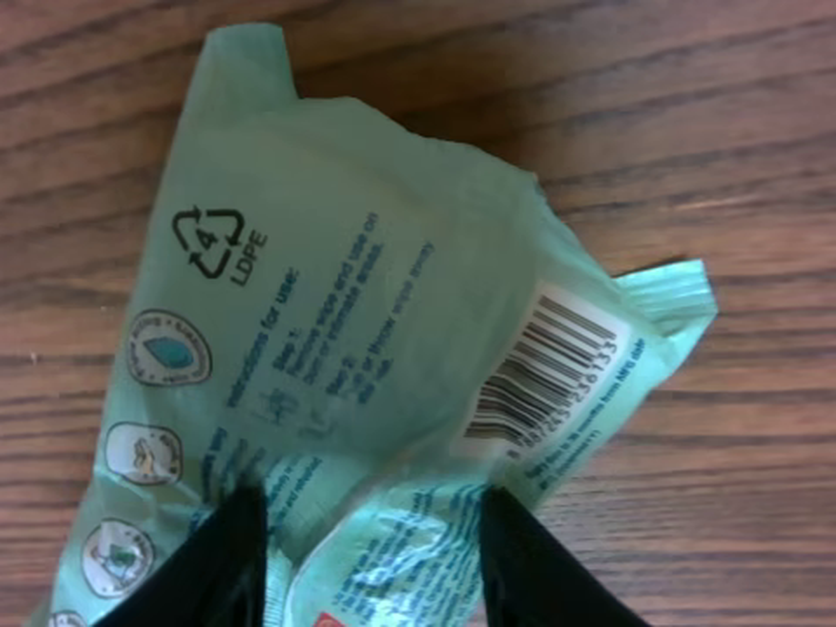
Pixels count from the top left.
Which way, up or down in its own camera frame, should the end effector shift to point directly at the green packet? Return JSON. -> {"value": "up"}
